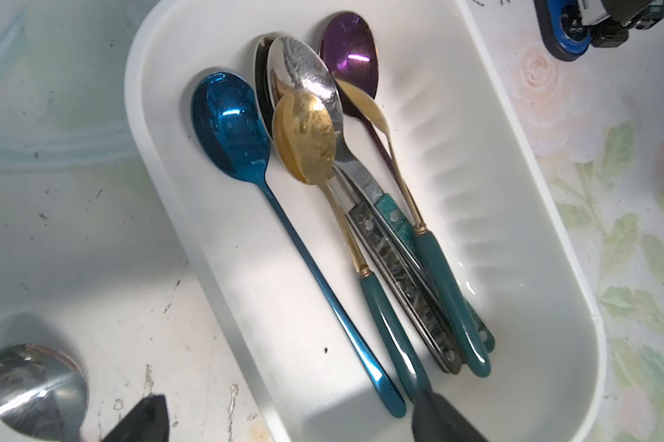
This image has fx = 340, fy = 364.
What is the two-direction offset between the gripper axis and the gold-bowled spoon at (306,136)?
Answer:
0.7 cm right and 3.8 cm up
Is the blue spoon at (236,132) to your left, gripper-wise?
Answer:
Yes
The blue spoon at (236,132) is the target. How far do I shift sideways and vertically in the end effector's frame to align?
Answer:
2.8 cm left and 4.0 cm up
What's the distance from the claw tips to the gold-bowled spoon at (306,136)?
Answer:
About 11.2 cm
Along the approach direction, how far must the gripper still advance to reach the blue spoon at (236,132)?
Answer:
About 10.4 cm
